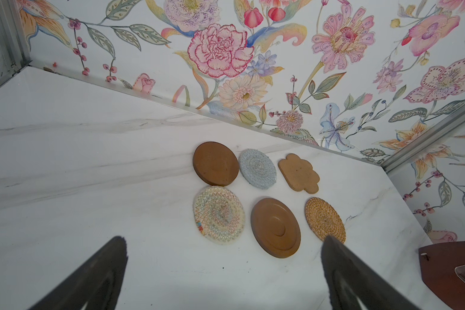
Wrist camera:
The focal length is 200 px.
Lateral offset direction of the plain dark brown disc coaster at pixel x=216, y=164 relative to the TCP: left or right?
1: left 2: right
1: left

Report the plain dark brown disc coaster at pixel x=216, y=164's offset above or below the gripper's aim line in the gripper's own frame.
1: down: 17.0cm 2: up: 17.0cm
1: down: 17.0cm

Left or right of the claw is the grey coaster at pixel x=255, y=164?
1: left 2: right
2: right

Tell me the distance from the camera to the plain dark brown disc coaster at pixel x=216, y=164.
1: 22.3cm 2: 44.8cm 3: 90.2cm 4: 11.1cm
2: 44.8cm

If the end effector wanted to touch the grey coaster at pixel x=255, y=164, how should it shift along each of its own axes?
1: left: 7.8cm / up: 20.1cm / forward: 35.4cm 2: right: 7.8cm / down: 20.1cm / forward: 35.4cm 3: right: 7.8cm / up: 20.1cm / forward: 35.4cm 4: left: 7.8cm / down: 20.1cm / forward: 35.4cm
2: right: 7.8cm / down: 20.1cm / forward: 35.4cm

